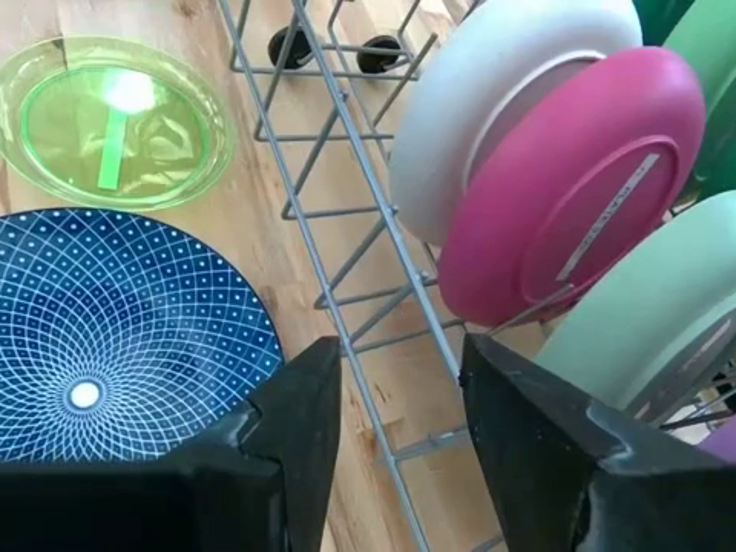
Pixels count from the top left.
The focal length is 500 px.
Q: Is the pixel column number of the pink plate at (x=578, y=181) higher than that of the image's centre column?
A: yes
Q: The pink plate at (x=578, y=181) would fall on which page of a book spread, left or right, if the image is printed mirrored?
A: left
